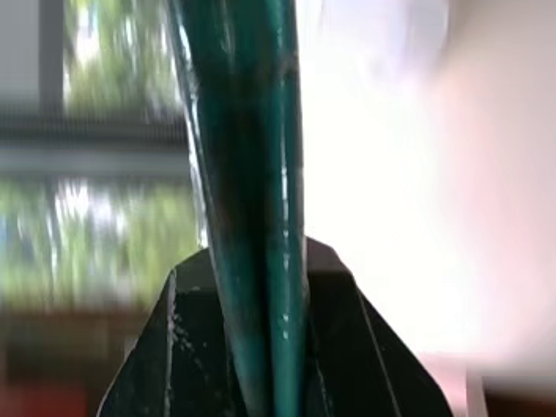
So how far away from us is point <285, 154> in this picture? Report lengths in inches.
Somewhere near 2.5 inches.
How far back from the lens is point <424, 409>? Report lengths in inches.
Looks like 2.5 inches.
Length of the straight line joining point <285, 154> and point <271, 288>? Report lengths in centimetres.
Just about 1.4 centimetres.
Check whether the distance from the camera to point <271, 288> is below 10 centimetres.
Yep
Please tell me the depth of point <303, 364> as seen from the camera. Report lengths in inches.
Somewhere near 2.6 inches.
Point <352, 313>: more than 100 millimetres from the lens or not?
Nope
